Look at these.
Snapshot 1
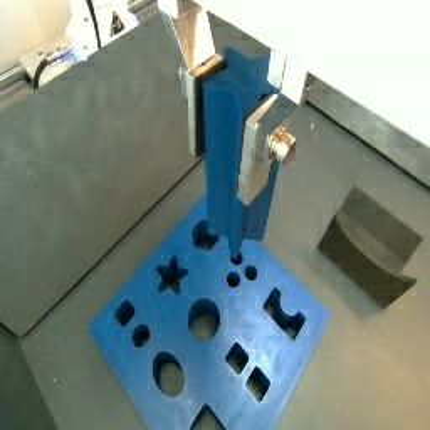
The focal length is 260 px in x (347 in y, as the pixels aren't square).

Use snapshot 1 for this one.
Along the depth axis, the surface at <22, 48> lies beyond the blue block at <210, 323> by twenty-eight centimetres.
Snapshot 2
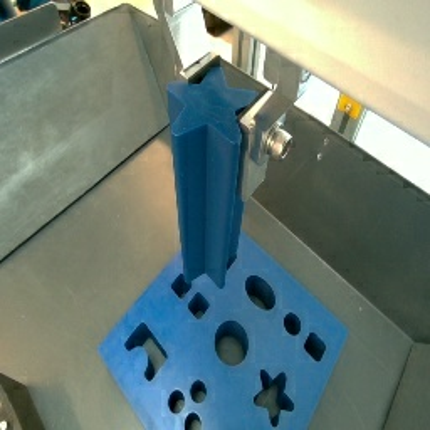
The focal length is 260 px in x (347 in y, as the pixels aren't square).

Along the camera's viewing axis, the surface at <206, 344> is thirty-three centimetres out.
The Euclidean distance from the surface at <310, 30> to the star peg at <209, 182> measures seven centimetres.
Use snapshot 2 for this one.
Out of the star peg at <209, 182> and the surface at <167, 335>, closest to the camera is the star peg at <209, 182>.
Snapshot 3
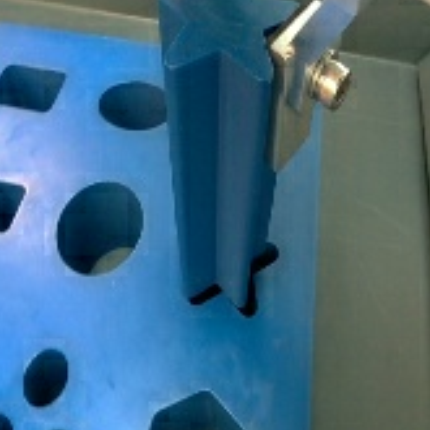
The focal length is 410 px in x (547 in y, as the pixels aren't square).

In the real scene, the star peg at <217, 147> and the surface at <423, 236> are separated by nineteen centimetres, point to point.
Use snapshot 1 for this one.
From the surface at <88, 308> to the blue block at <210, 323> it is nineteen centimetres.
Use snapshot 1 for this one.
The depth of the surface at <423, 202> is forty-nine centimetres.
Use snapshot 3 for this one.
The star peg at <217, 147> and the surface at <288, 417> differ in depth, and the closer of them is the star peg at <217, 147>.
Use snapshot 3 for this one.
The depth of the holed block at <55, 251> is twenty centimetres.
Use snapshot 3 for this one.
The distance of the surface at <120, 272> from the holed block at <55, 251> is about three centimetres.
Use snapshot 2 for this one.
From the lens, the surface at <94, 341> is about thirty-eight centimetres away.
